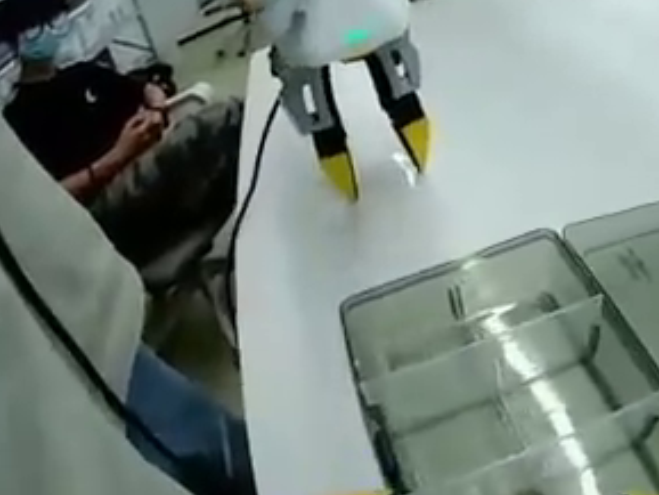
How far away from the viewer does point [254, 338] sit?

30.9 centimetres

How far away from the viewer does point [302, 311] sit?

31.0 centimetres

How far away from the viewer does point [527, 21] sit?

54.8 centimetres

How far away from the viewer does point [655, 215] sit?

22.7 centimetres

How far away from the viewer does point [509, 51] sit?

49.0 centimetres

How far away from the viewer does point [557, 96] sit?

39.3 centimetres

